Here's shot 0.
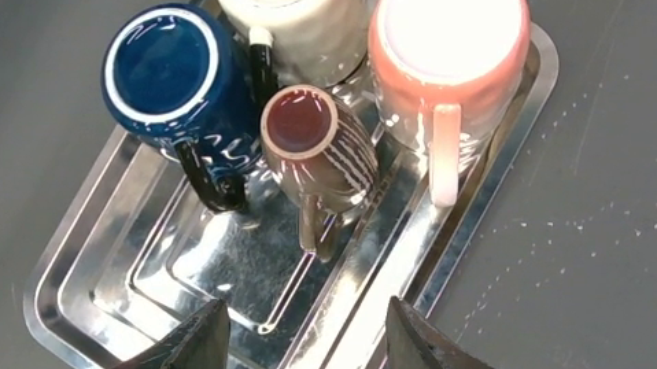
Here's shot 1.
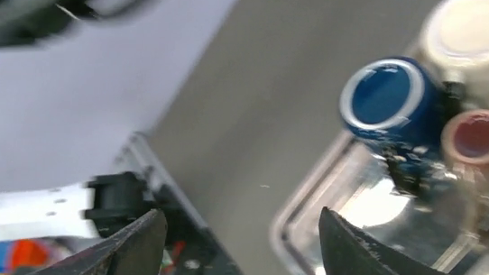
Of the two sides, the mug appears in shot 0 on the left.
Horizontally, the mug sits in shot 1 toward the right.
